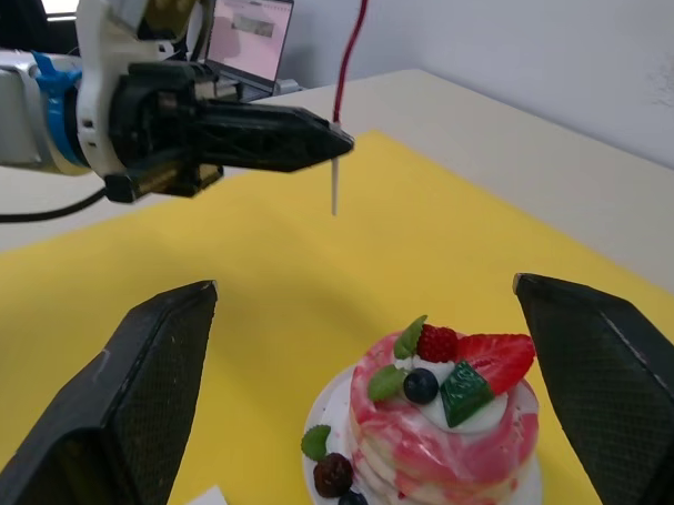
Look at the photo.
1. Compare the laptop seen at (248, 38) with the point at (173, 462): which one is closer to the camera? Reply in plain English.
Closer: the point at (173, 462)
2. At what distance from the camera does the point at (541, 282) appear? Reply in plain English.
That's 3.7 in.
3. The point at (380, 411) closer than 10 in to the lens? Write 1 for yes and 0 for no.
1
4. Depth of the point at (633, 404) from the viewer? Reply in plain English.
It's about 2.5 in away.
5. Measure how far the laptop seen at (248, 38) and the point at (380, 411) are from each other. Reply in plain English.
Roughly 46.8 in in a straight line.
6. Measured from the camera, is the point at (486, 189) farther than the point at (171, 180)? Write 1 for yes and 0 for no.
1
7. 20 in: is the point at (282, 88) farther than that from the camera? Write 1 for yes and 0 for no.
1
